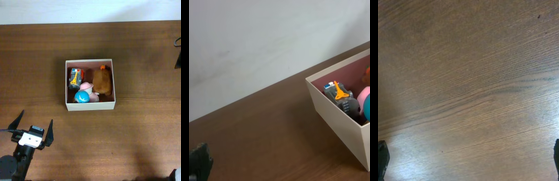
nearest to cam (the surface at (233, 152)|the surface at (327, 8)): the surface at (233, 152)
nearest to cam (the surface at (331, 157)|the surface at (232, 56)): the surface at (331, 157)
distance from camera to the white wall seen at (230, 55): 57.9 cm
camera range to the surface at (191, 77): 58.3 cm
